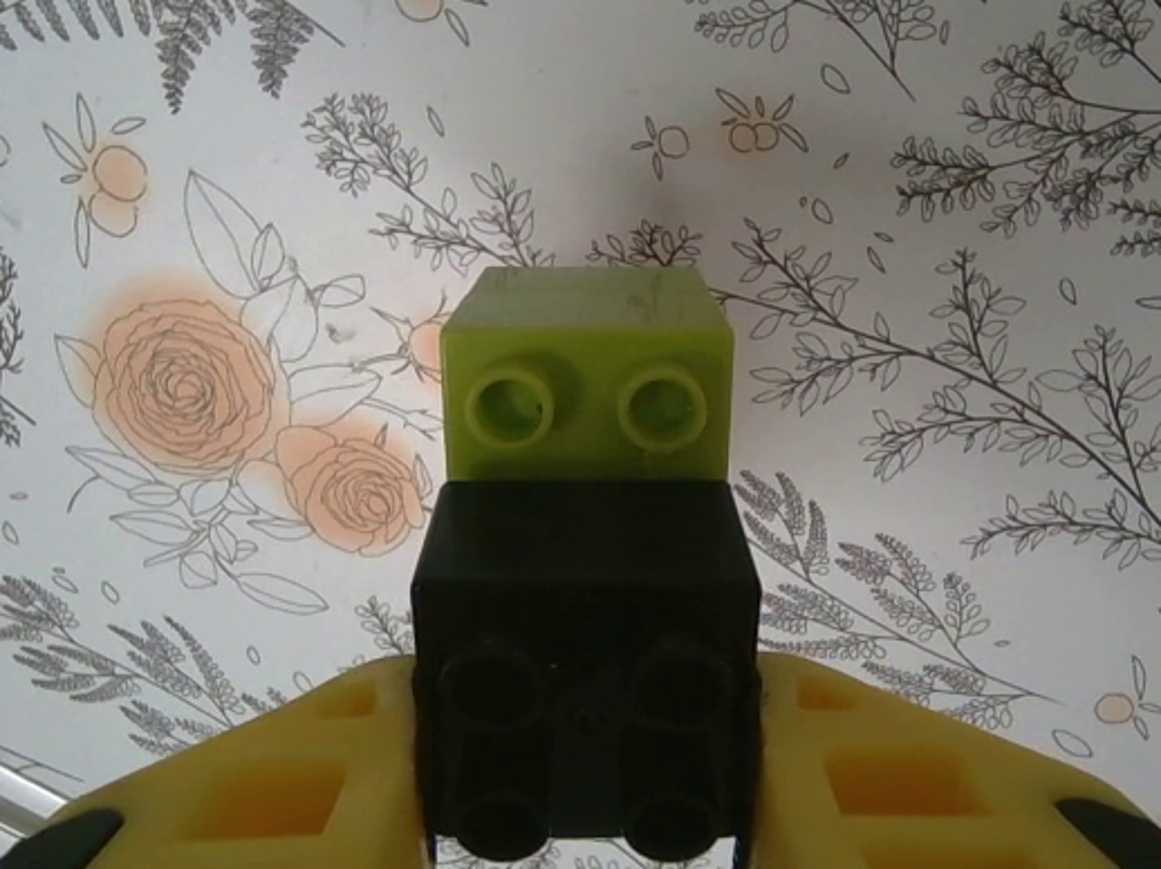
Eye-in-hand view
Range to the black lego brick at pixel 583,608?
Approx. 0.079 meters.
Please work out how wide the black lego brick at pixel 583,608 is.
Approx. 0.031 meters.
